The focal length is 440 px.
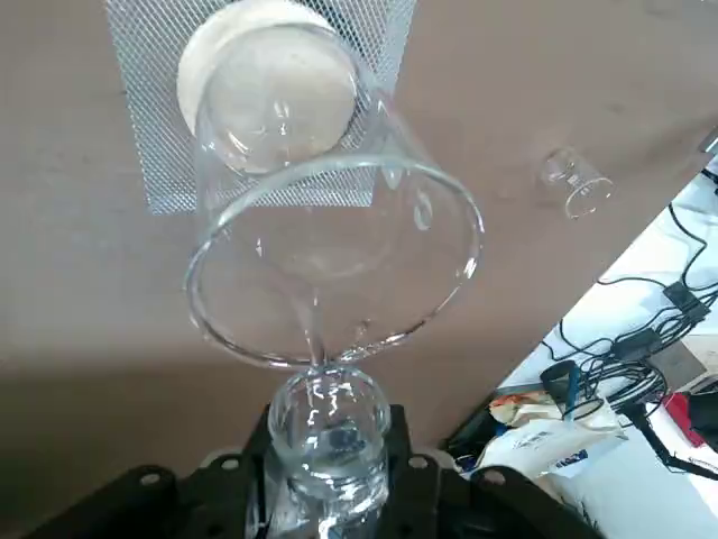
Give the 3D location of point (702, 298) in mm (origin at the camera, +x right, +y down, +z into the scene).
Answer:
(654, 51, 823)

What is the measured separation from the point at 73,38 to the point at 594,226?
1.912ft

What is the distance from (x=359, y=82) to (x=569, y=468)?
125.1 centimetres

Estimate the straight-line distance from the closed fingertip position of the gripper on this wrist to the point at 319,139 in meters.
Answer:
0.14

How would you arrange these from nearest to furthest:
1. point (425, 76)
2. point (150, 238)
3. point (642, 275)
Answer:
point (425, 76)
point (150, 238)
point (642, 275)

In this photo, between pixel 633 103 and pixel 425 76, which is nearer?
pixel 425 76

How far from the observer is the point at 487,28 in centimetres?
34.2

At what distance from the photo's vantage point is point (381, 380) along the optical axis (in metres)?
0.73

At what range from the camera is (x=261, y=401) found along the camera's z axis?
68.4cm

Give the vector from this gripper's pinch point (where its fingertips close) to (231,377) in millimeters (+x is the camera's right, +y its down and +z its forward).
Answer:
(-174, 96, 458)

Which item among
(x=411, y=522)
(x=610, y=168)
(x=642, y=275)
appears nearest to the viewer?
(x=411, y=522)

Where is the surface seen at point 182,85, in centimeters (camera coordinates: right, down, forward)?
(-7.8, -8.1, 18.8)

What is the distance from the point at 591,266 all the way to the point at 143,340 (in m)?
0.62

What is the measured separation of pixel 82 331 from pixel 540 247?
561mm

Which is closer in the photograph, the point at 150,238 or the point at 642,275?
the point at 150,238

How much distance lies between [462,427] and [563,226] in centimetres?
61.5

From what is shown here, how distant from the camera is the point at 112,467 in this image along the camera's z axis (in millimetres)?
718

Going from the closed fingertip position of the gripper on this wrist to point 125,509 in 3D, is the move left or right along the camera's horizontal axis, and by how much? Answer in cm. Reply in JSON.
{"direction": "left", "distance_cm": 4.1}

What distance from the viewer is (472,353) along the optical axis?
29.61 inches

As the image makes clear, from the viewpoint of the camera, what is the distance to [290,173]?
0.23 metres

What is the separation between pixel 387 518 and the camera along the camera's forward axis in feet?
0.27

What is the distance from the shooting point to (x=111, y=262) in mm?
412

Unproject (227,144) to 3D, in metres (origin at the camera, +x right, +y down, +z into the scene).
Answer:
(-0.065, -0.062, 0.212)

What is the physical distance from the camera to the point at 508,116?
1.337ft

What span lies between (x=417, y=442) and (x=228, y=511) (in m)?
1.01

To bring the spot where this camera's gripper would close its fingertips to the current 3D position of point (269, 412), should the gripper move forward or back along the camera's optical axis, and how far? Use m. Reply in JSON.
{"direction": "back", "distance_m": 0.019}

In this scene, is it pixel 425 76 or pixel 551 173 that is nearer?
pixel 425 76
